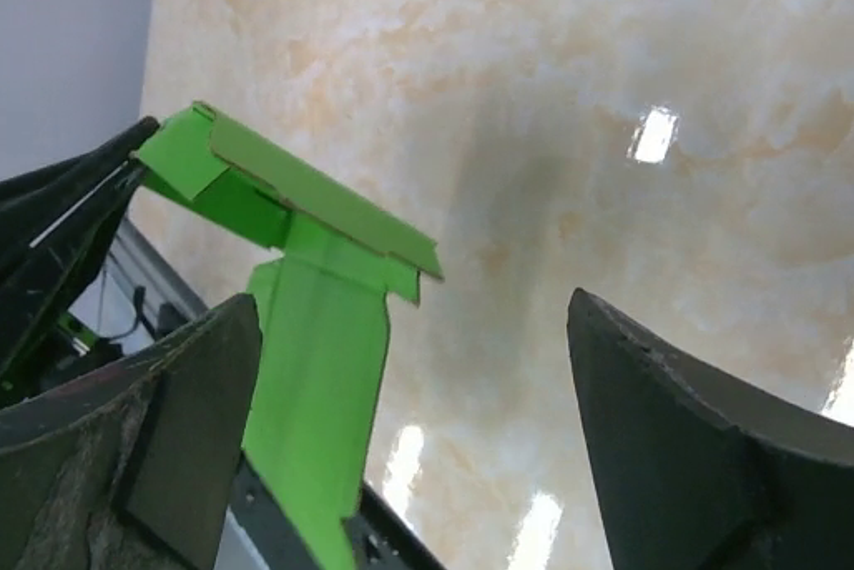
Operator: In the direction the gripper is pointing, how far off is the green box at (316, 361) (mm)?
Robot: The along-axis distance from the fingertips to the green box at (316, 361) works out to 47 millimeters.
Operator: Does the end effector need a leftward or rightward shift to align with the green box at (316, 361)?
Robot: To line up with the green box at (316, 361), the gripper must shift left.
